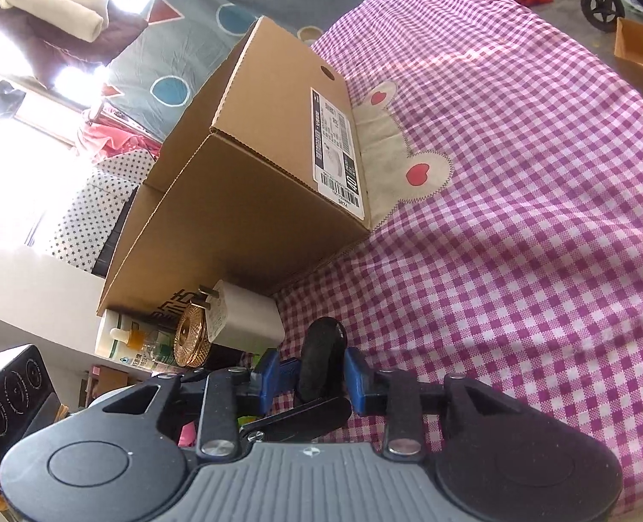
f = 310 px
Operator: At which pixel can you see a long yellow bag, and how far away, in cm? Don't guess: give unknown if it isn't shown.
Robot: unknown
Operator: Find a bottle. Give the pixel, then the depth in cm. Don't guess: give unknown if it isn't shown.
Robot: x=131, y=343, 24.1cm
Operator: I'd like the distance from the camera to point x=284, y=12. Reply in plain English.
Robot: Looks like 106.2cm.
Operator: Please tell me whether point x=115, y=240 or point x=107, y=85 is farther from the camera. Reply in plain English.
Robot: Point x=107, y=85 is the more distant one.
